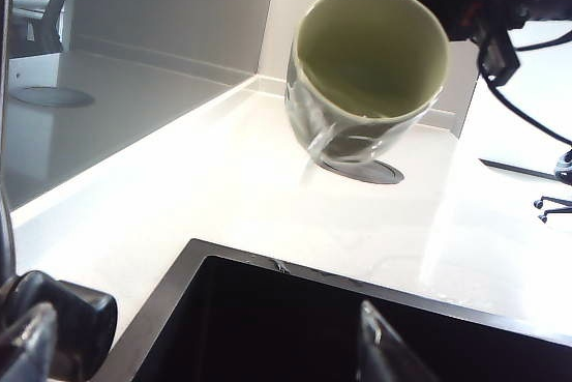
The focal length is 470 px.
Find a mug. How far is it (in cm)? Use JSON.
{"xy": [368, 60], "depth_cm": 30.9}
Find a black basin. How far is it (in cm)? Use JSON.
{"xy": [233, 315], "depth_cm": 46.8}
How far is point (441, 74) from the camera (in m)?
0.27
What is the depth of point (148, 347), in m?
0.33
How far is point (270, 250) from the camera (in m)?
0.51
